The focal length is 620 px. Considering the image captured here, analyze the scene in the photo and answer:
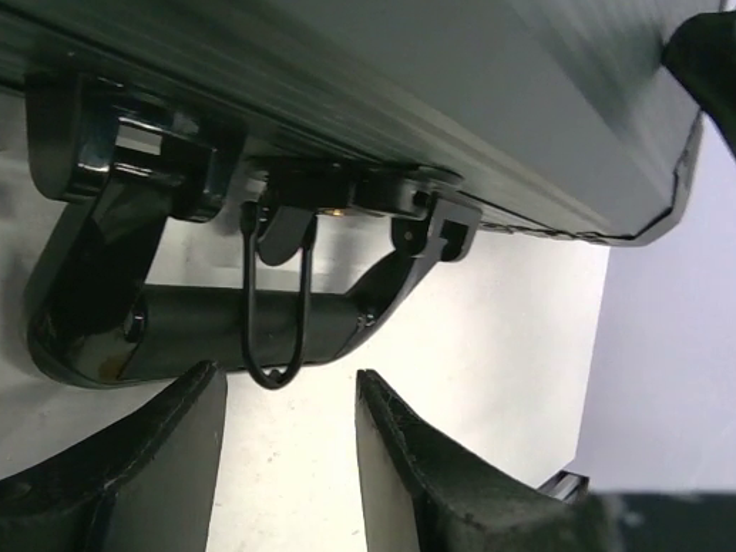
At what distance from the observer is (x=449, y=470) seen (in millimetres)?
84

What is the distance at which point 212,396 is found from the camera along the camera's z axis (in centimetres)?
12.9

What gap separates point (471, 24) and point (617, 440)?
2.154 feet

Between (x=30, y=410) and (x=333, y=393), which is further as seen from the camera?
(x=333, y=393)

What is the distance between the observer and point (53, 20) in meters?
0.069

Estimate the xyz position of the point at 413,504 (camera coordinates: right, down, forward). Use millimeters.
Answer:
(5, 25, 68)

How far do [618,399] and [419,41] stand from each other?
2.117ft

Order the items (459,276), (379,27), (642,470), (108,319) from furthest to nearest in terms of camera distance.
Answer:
(642,470) > (459,276) > (108,319) > (379,27)

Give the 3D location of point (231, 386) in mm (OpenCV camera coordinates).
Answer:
(-43, 35, 189)

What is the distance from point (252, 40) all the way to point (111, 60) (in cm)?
2.4

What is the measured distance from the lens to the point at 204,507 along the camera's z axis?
0.119 meters

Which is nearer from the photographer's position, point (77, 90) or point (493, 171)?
point (77, 90)

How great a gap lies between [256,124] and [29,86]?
0.126 feet

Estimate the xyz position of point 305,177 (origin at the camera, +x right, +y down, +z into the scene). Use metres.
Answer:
(-0.015, -0.024, 0.149)

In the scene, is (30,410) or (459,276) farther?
(459,276)

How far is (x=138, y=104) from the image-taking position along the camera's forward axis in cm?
9.8

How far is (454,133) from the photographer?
4.28 inches

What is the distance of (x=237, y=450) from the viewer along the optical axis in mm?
195

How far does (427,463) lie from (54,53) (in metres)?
0.077

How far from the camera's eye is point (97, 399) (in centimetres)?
14.8

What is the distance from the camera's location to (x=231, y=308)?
157mm

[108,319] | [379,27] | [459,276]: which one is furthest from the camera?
[459,276]
